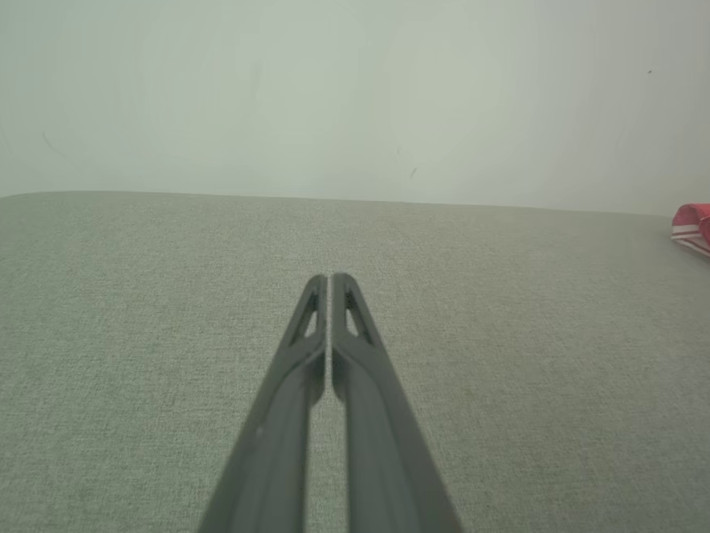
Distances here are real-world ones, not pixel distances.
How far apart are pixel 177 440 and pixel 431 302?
0.207 metres

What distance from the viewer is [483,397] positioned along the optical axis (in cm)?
24.8

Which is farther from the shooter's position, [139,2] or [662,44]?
[662,44]

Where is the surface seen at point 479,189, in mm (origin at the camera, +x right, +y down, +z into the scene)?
(225, -140, 728)

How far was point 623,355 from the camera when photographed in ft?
0.967

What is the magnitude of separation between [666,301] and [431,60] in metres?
0.458

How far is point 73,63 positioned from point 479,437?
2.281ft

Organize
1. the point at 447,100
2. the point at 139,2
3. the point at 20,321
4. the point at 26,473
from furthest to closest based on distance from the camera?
the point at 447,100 → the point at 139,2 → the point at 20,321 → the point at 26,473

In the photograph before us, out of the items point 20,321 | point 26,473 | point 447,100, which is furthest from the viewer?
point 447,100

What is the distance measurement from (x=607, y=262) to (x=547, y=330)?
175mm

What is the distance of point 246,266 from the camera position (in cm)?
33.0

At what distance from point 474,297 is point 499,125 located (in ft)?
1.511

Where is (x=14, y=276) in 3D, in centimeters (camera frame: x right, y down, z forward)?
(-27.8, 0.7, 29.0)

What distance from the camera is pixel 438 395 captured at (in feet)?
0.802

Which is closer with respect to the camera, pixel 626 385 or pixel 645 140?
pixel 626 385

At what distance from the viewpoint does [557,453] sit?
22.5cm

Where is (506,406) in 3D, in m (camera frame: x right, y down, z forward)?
(0.094, 0.087, 0.245)

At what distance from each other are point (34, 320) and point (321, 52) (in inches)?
20.42

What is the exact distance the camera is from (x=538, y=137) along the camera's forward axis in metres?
0.697

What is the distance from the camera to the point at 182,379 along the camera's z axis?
8.97 inches

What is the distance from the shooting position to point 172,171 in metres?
0.626

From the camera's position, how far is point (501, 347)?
0.284 metres

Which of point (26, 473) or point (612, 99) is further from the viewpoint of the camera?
point (612, 99)
